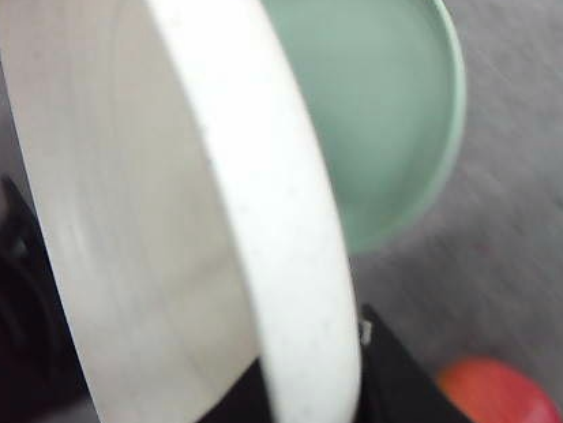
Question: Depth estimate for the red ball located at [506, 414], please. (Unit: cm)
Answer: 31.5cm

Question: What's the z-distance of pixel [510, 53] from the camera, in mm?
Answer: 620mm

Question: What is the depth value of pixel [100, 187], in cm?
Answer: 22.8cm

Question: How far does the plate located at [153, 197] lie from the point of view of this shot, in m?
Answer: 0.202m

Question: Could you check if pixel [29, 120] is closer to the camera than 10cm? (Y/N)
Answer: N

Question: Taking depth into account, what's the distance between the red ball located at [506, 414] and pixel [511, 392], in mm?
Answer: 13mm

